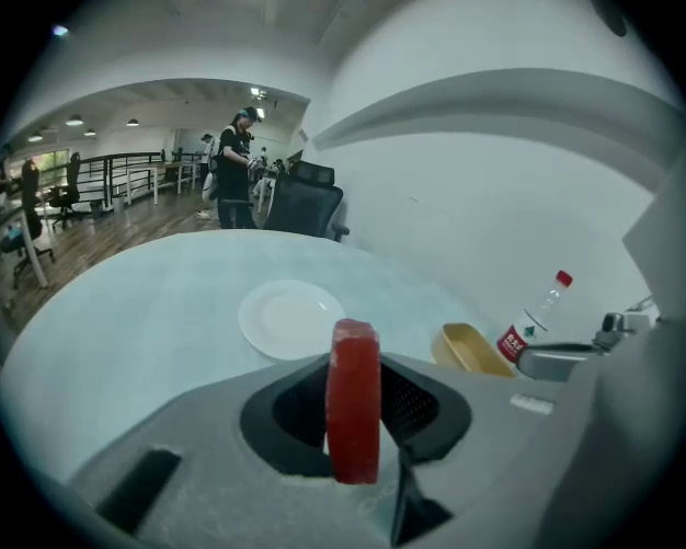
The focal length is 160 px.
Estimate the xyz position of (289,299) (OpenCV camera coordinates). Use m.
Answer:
(-0.086, 0.041, 0.259)

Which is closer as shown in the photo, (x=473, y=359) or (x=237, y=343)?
(x=237, y=343)

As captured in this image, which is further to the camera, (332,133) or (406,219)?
(332,133)

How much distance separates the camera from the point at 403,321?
0.308m

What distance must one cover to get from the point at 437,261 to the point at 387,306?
0.406m

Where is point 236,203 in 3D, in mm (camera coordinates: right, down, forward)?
(-547, -365, 727)

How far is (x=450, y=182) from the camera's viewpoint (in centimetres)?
53.5

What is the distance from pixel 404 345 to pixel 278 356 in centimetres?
19.5

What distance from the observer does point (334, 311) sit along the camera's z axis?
265 millimetres

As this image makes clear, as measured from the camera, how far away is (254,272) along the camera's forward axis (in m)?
0.300

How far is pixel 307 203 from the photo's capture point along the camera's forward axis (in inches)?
46.16

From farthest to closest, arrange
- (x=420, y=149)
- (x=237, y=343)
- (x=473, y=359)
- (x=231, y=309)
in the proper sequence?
1. (x=420, y=149)
2. (x=473, y=359)
3. (x=231, y=309)
4. (x=237, y=343)

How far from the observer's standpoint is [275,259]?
36.5 cm

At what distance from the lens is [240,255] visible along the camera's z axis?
33.1 centimetres

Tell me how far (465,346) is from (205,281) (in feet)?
1.643

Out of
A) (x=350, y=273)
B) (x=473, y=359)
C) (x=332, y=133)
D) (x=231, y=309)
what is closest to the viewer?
(x=231, y=309)

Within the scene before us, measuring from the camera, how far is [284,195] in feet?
3.698

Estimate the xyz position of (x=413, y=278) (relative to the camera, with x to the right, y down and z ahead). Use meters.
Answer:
(0.227, 0.014, 0.507)

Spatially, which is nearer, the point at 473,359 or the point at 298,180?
the point at 473,359

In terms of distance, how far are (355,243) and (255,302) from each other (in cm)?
98.3

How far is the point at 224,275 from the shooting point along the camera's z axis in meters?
0.264

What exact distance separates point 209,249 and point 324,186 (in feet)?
3.506

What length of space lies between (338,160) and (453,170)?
1.330m
